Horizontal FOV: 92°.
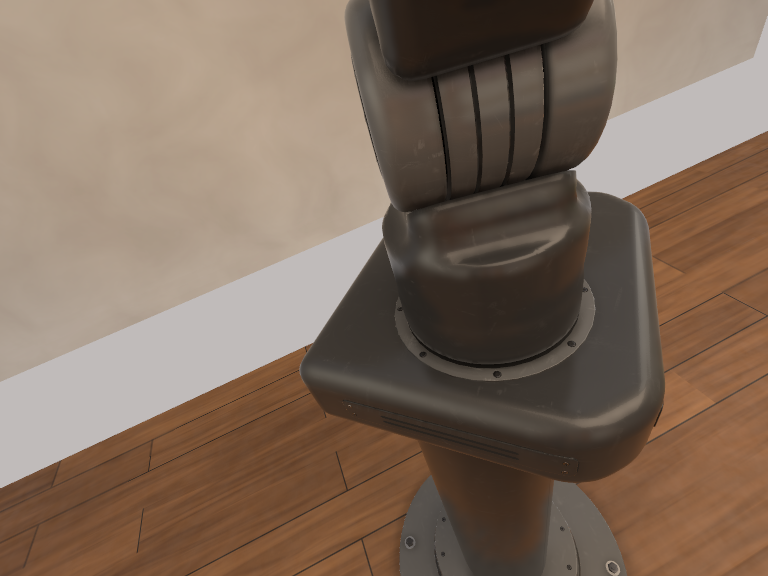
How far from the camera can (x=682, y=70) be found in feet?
7.863

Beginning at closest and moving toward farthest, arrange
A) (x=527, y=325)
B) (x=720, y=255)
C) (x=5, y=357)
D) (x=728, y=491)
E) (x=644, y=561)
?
1. (x=527, y=325)
2. (x=644, y=561)
3. (x=728, y=491)
4. (x=720, y=255)
5. (x=5, y=357)

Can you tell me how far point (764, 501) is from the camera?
828mm

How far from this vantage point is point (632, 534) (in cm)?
84.2

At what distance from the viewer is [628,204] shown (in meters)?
0.373

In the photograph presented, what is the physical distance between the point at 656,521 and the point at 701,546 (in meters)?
0.081

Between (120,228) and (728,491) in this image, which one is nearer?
(728,491)

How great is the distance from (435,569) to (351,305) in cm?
80.0

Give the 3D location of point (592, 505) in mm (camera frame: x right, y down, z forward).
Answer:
(481, 502, 862)

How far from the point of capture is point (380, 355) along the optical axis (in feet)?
1.009

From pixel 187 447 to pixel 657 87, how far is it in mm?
3254

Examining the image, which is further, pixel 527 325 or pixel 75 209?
pixel 75 209

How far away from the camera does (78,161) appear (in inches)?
60.59

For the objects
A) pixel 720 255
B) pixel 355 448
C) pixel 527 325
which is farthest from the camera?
pixel 720 255

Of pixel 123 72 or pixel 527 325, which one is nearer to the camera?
pixel 527 325

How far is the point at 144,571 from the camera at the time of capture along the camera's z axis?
1.045 meters

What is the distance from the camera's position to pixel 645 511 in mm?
867

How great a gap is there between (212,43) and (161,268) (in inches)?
41.84

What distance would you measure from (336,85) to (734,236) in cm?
174.4

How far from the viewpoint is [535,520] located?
48.7 cm

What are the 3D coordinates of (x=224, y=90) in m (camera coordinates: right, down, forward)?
(-0.677, -0.838, 1.586)

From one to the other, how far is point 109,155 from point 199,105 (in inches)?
16.86

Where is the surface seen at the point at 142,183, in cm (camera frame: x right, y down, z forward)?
(-107.5, -46.5, 166.3)
